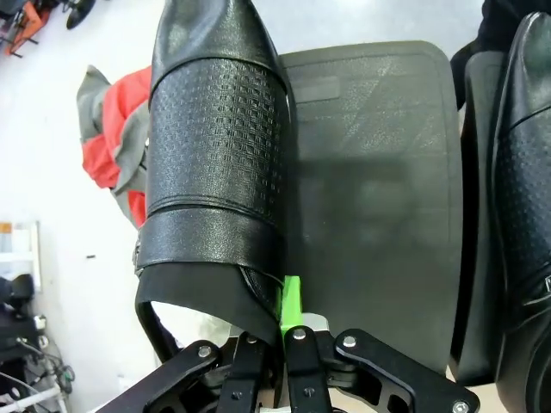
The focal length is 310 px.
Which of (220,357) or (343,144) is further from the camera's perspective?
(343,144)

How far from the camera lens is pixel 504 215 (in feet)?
0.500

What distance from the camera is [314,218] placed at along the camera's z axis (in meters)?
0.212

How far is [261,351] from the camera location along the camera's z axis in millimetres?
101

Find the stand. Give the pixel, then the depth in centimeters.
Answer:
[370,198], 19.9 centimeters

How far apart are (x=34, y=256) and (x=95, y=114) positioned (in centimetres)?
194.6

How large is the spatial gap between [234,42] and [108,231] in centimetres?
170.1

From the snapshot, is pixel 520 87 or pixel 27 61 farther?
pixel 27 61

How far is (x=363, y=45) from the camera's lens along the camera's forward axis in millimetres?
176

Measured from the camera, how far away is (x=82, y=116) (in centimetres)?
59.0

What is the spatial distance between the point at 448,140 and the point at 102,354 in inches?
79.92

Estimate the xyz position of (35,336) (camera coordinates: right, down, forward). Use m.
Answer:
(-1.835, 0.948, 1.717)

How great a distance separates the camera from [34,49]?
2.079 meters

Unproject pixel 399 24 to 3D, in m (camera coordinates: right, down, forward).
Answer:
(0.519, -0.802, 1.095)

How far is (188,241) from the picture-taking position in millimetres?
114

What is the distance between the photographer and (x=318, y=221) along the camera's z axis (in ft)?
0.697

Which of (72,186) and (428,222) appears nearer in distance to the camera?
(428,222)

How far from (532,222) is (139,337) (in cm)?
172.7
